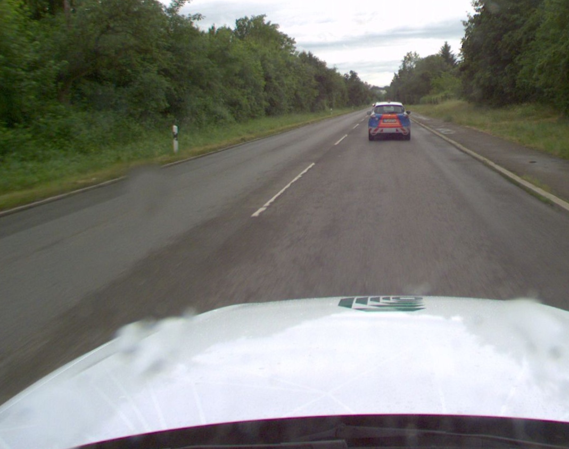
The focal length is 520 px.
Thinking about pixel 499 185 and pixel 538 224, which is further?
pixel 499 185

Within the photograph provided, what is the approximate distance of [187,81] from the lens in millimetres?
26682

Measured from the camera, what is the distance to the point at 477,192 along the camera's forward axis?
828 cm

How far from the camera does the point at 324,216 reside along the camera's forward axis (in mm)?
7064

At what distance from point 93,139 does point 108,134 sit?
128 centimetres

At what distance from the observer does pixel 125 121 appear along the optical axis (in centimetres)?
2106

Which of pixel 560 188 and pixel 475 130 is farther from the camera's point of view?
pixel 475 130

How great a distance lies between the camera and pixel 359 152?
15.2 meters

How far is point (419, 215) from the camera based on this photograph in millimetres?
6762

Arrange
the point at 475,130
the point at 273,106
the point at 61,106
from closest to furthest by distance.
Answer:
the point at 61,106 → the point at 475,130 → the point at 273,106

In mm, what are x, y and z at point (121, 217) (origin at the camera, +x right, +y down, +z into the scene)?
(-2275, -163, 8162)

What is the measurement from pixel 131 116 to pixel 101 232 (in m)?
16.9

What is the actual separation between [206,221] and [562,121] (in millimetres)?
17717

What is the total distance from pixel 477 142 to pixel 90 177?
1175 centimetres

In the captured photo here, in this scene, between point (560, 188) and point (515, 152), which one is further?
point (515, 152)

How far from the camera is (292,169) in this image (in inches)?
472

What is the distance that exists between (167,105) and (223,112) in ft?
21.1

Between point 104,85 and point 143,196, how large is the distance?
15400mm

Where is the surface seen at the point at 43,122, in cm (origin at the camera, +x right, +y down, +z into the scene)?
(-723, -320, 1702)

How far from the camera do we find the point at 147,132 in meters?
22.8

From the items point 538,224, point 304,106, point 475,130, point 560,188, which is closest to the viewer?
point 538,224

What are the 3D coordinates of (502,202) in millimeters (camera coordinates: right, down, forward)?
(3250, -272, 7408)

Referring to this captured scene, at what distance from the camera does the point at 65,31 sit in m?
22.7
